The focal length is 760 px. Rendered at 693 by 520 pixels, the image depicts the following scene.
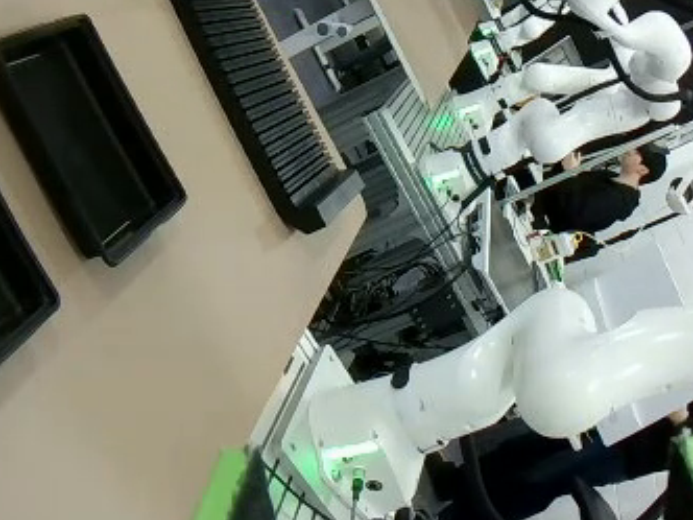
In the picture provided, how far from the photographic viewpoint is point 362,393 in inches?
39.50

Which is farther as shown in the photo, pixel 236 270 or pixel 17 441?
pixel 236 270

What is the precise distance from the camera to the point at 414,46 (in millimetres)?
1895

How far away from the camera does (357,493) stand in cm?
99.1

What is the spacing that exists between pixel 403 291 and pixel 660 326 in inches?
64.45

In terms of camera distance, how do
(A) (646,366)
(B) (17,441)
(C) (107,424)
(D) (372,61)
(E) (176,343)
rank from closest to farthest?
1. (B) (17,441)
2. (C) (107,424)
3. (E) (176,343)
4. (A) (646,366)
5. (D) (372,61)

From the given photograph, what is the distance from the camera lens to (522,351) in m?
0.918

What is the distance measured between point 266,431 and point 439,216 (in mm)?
1109

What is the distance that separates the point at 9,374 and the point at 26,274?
0.217ft

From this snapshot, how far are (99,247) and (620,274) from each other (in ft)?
9.158

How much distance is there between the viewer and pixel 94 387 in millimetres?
518

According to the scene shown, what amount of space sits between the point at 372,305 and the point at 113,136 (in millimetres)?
1910

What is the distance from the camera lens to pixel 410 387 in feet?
3.159

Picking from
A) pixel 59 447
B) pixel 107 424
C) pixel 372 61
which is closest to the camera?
pixel 59 447

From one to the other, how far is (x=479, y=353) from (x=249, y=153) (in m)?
0.382

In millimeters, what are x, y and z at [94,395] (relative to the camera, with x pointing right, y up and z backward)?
(-181, -96, -513)

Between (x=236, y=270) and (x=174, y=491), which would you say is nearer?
(x=174, y=491)

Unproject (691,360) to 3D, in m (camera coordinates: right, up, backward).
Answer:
(0.399, -0.122, -0.811)

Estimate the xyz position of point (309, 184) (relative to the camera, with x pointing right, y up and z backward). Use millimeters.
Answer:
(-46, 92, -925)

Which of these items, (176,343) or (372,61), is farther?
(372,61)

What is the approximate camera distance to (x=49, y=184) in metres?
0.540

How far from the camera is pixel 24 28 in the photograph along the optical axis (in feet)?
1.876

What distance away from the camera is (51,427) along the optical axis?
466 mm
